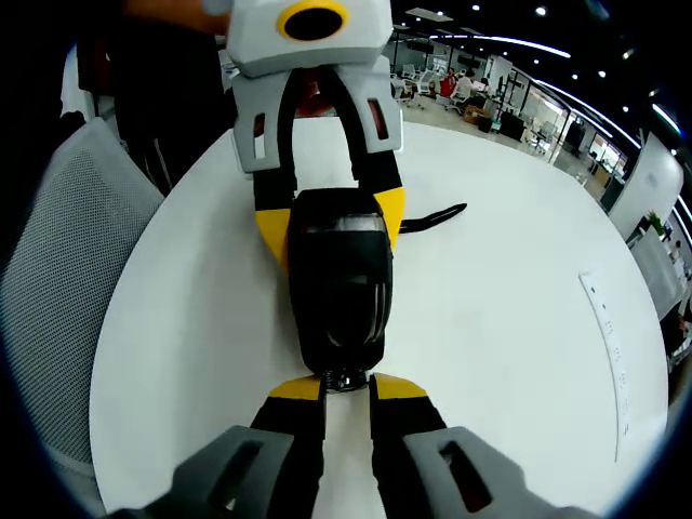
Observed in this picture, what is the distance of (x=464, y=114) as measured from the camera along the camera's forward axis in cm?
312.3

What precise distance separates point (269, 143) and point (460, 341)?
0.175 m

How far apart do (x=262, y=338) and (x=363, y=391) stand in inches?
2.88

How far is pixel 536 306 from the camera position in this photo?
0.532 ft

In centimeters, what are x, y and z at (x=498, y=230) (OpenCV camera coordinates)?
(17.2, -4.2, 22.2)

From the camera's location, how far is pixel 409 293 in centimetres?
16.5

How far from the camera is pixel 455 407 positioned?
0.376 ft

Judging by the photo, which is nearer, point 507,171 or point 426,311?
point 426,311

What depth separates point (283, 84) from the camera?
0.301 ft

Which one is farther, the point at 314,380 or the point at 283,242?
the point at 283,242

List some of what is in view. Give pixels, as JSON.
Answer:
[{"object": "thin black cord", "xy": [434, 217]}]

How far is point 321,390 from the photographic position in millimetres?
88

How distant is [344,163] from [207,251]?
20.2 cm

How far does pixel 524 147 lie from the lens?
2946 millimetres

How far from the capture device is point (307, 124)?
15.20 inches

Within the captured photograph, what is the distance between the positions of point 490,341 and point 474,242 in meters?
0.104

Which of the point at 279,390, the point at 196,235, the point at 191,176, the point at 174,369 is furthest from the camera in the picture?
the point at 191,176

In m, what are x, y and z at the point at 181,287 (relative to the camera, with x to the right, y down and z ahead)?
(-0.144, 0.017, 0.154)
